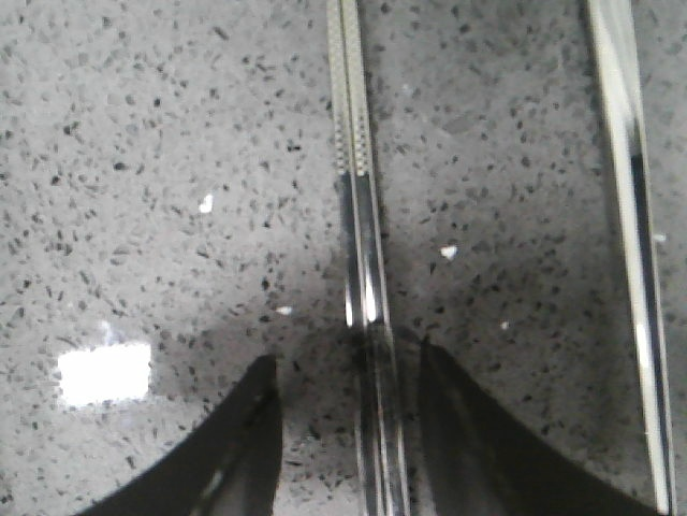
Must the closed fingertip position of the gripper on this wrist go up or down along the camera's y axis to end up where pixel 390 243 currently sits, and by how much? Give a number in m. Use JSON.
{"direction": "up", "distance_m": 0.032}

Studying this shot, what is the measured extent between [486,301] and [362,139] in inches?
1.91

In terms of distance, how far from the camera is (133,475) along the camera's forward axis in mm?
131

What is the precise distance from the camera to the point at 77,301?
0.127 meters

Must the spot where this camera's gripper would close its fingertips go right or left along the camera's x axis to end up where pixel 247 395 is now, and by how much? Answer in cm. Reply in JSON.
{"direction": "left", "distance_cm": 1.9}

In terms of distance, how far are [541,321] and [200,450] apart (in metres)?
0.085

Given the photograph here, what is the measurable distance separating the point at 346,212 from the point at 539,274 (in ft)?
0.157

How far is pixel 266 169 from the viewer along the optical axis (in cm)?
12.4

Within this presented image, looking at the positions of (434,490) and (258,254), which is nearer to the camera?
(434,490)

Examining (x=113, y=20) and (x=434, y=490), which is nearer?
(x=434, y=490)

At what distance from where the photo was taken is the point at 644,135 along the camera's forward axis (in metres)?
0.123

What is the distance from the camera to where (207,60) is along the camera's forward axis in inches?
4.82

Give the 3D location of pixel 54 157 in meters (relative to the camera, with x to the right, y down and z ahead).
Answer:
(-0.067, -0.021, 0.125)

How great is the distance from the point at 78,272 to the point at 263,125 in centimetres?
5.6

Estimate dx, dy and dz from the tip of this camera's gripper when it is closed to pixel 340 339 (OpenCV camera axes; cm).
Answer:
(-0.3, -0.9, 1.1)

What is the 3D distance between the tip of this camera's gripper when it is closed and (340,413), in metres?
0.015

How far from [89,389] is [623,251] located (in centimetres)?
13.1

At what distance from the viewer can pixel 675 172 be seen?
4.85 inches

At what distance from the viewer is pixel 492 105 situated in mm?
122

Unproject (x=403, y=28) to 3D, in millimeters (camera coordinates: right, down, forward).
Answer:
(14, -49, 121)

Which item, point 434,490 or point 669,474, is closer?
point 434,490

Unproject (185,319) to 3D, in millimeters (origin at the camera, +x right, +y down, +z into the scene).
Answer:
(-37, 18, 128)

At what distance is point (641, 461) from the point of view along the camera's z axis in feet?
0.423

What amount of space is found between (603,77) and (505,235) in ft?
0.135

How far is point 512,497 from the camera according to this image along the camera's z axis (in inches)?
2.48
